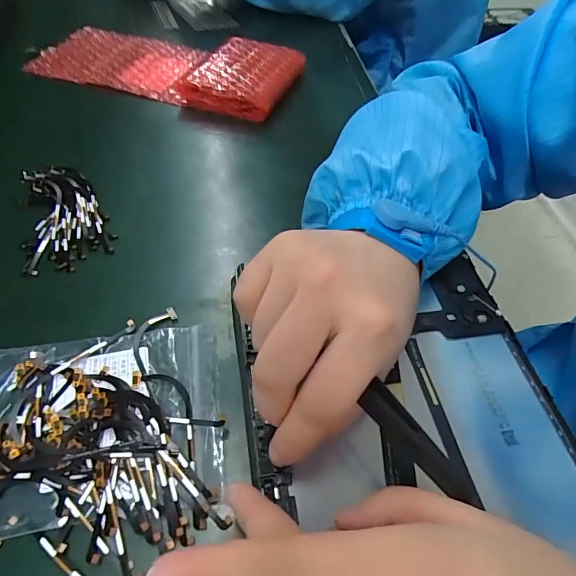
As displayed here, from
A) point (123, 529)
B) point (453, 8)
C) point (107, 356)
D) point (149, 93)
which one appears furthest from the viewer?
point (453, 8)

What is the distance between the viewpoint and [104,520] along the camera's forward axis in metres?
0.186

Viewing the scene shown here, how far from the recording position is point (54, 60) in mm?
452

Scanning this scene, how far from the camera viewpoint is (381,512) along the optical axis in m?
0.151

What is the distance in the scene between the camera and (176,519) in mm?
187

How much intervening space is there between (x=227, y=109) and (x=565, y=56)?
0.924 feet

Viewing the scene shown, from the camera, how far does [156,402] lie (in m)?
0.220

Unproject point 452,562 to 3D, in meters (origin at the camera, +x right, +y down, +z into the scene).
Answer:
(0.046, 0.077, 0.116)

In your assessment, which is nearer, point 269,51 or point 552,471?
point 552,471

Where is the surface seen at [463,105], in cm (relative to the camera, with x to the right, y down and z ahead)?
(11.9, -12.4, 28.3)

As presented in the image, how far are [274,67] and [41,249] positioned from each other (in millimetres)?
296

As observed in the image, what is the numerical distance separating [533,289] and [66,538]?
1407mm

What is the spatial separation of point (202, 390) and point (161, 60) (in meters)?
0.404

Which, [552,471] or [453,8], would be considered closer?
[552,471]

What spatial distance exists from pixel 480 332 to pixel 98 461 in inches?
8.30

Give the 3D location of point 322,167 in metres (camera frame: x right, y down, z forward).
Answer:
(0.019, -0.067, 0.232)

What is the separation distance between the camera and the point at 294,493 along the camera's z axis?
0.178 metres

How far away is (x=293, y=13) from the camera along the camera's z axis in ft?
1.897

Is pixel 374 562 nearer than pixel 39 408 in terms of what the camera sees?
Yes

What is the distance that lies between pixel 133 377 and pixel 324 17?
1.839 ft

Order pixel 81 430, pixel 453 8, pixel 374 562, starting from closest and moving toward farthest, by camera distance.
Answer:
1. pixel 374 562
2. pixel 81 430
3. pixel 453 8

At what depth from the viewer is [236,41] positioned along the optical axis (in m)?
0.462

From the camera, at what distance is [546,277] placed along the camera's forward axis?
1.261 metres
